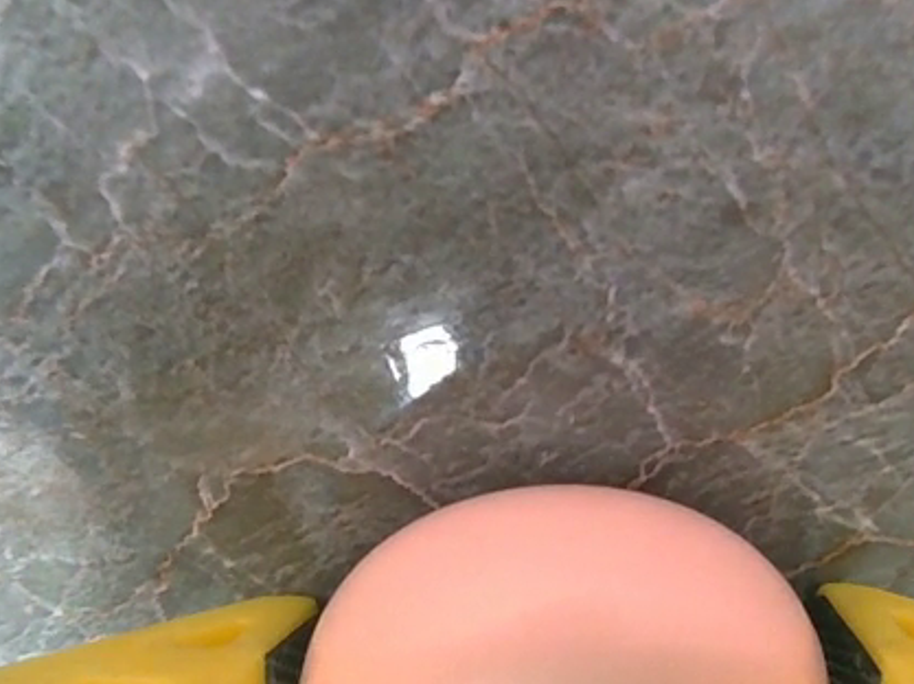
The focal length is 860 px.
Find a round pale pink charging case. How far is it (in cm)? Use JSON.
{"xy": [553, 658], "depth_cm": 7.2}
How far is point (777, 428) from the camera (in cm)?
7.9
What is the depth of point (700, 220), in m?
0.07
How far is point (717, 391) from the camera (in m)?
0.08
